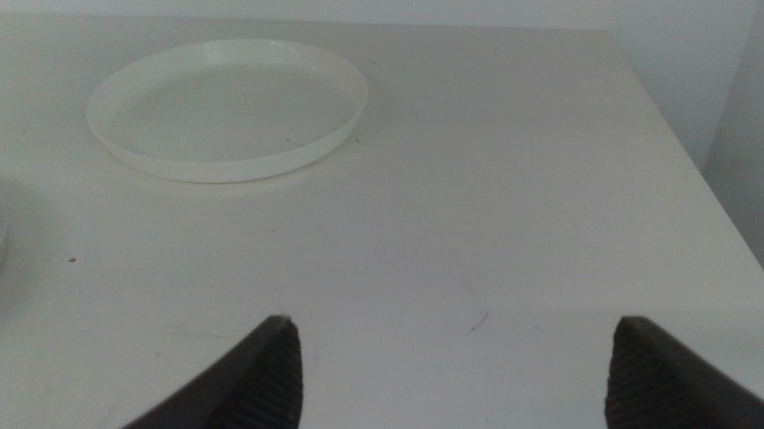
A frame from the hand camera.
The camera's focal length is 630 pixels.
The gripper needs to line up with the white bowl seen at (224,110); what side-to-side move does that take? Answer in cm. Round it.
Left: 16 cm

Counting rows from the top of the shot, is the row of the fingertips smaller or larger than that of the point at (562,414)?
Smaller

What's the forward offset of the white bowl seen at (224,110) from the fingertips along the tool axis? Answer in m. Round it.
Around 0.36 m

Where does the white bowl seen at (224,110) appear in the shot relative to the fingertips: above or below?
Above

